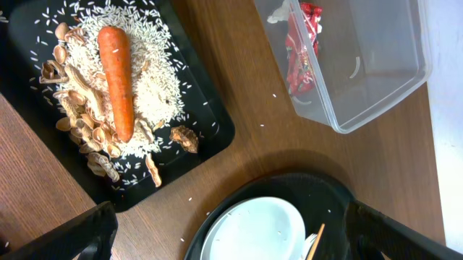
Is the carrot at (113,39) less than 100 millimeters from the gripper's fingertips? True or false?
False
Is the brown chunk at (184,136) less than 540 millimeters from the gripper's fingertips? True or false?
True
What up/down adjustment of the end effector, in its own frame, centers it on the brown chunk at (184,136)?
70 millimeters down
